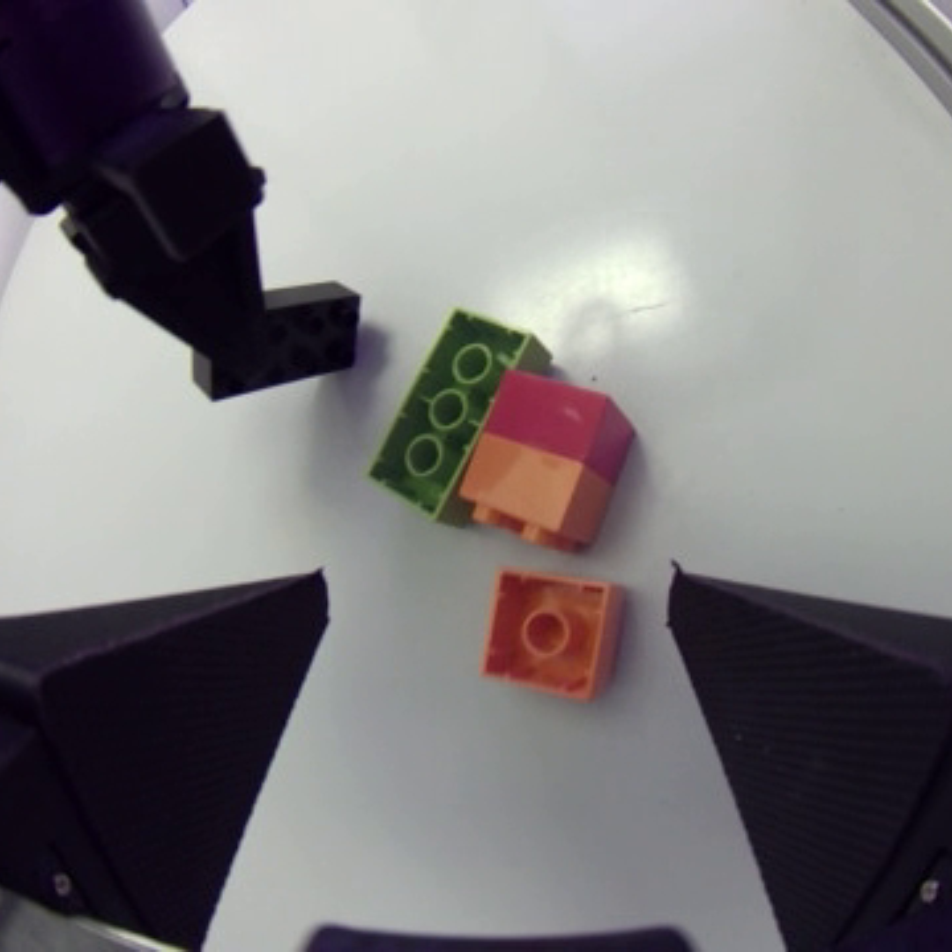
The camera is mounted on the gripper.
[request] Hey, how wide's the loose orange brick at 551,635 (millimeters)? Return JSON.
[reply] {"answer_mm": 36}
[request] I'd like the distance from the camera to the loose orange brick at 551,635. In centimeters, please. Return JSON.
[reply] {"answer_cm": 15.5}
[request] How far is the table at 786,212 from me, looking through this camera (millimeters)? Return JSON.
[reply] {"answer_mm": 174}
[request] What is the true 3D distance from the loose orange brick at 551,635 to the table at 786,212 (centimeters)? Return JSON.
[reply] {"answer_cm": 15.3}
